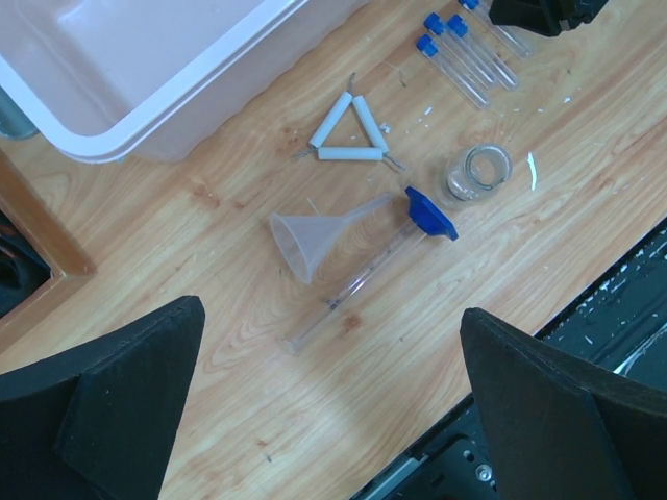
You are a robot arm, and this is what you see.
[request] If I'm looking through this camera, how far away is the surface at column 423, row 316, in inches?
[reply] 15.5
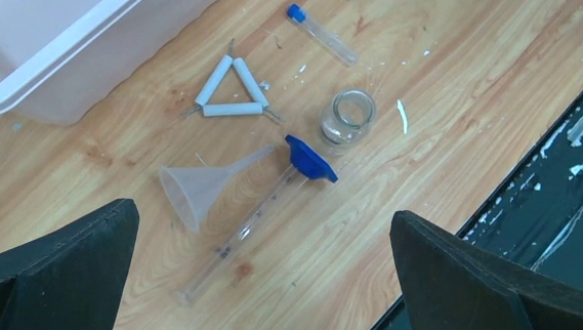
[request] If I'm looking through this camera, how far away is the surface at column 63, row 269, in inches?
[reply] 3.7
